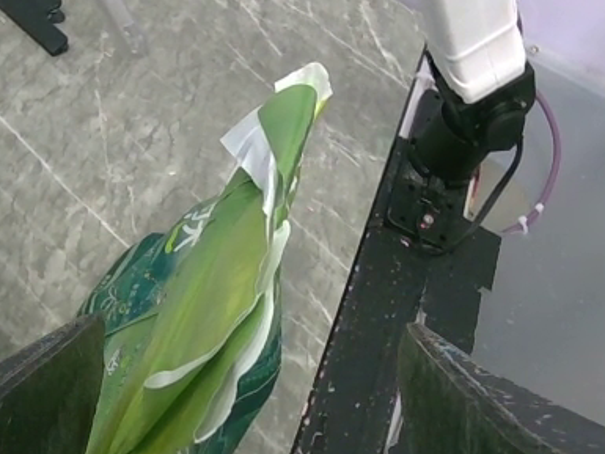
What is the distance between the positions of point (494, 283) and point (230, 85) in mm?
306

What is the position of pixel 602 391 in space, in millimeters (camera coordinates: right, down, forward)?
(256, 141, 527)

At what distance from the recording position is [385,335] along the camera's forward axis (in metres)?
0.49

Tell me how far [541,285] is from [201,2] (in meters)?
0.44

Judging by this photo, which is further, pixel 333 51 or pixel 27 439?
pixel 333 51

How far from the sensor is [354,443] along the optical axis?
0.43 m

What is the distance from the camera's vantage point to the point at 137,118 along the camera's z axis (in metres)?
0.54

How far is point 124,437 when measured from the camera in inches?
6.00

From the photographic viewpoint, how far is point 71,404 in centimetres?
12.4

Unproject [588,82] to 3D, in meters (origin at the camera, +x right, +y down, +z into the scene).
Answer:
(0.358, -0.181, 0.795)

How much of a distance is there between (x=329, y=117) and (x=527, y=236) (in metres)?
0.22

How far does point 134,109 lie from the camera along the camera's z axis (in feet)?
1.77

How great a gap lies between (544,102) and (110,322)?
23.51 inches

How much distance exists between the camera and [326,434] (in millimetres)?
429

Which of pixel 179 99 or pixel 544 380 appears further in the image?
pixel 179 99

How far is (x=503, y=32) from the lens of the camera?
0.42 meters

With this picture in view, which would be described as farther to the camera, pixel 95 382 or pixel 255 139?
pixel 255 139

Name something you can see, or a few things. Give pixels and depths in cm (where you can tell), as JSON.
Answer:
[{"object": "bag", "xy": [190, 399]}, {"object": "black clip", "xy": [25, 13], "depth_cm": 55.1}]
